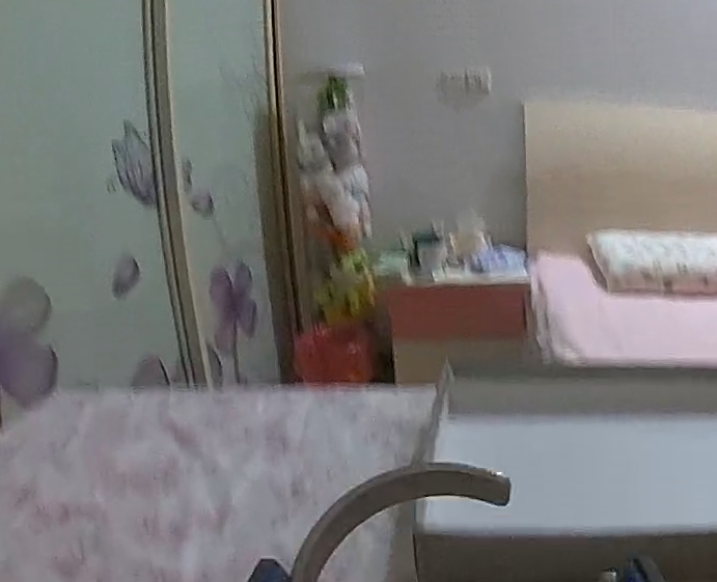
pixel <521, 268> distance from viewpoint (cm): 203
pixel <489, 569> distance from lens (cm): 26
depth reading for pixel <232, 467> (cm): 41
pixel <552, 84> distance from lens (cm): 212
